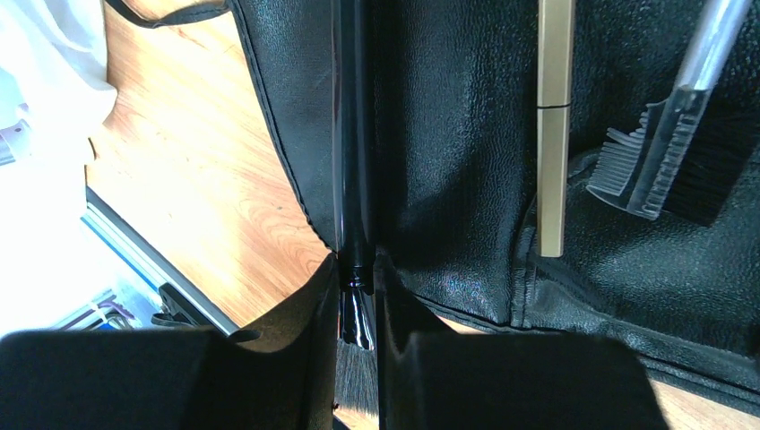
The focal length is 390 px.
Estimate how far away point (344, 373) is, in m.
0.144
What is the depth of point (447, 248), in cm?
13.3
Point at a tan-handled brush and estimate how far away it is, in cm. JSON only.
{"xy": [549, 81], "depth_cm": 8.3}
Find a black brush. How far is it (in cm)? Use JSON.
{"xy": [352, 81], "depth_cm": 11.3}
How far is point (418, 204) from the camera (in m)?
0.131
